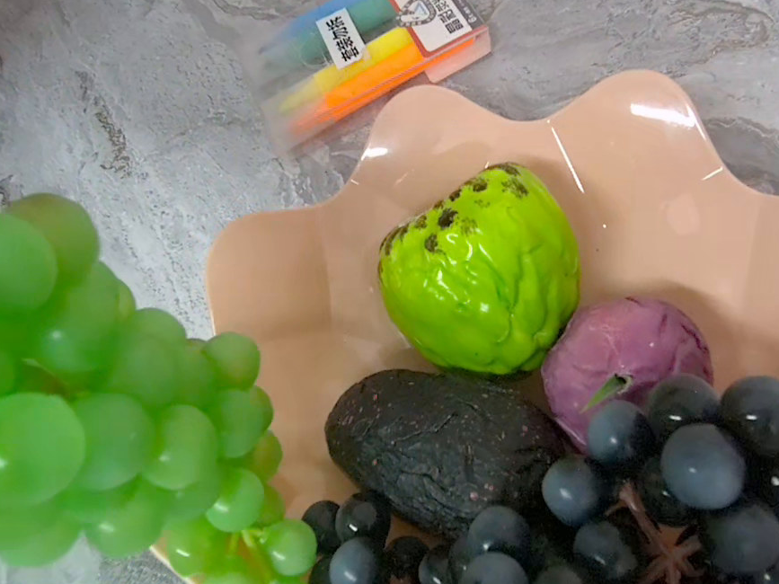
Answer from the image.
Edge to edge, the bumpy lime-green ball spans 68 millimetres.
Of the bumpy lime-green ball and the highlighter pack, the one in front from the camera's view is the bumpy lime-green ball.
